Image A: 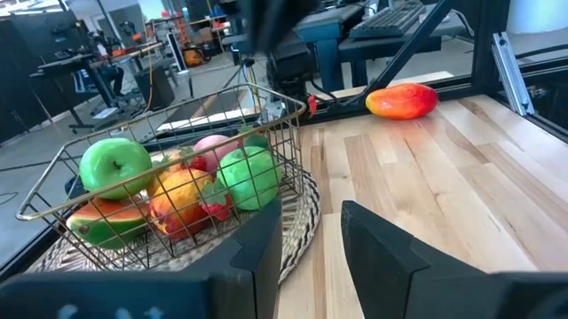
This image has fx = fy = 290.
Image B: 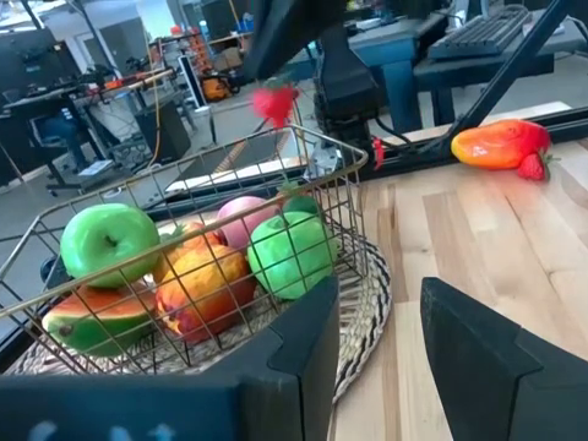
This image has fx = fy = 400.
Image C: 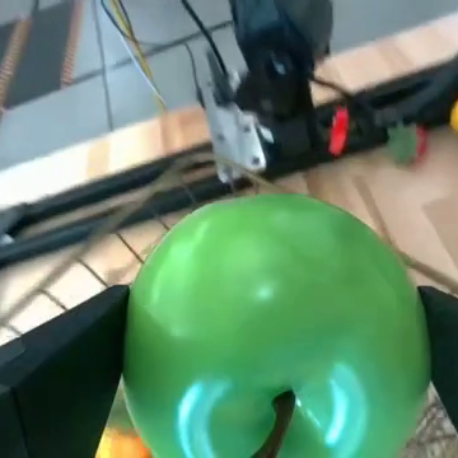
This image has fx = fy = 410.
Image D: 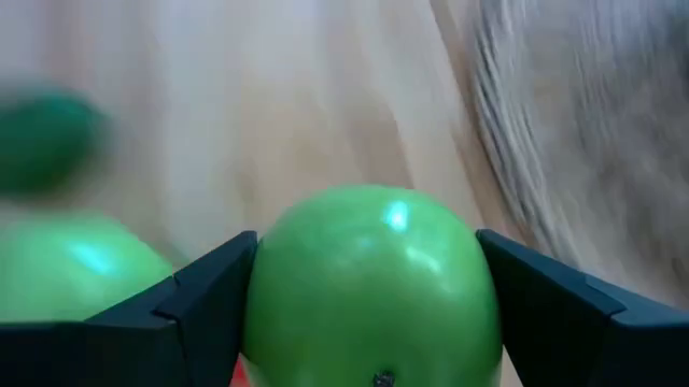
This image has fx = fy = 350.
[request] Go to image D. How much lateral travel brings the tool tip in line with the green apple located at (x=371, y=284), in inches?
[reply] It's 0.2 inches to the left.
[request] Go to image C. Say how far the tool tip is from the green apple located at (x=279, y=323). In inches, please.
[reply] Estimated at 1.2 inches.
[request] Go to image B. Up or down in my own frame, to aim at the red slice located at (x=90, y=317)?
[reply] Shift down.
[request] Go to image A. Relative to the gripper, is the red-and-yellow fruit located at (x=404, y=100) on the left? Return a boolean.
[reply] False
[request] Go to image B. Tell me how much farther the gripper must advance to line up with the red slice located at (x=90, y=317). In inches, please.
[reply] About 6.3 inches along the axis.
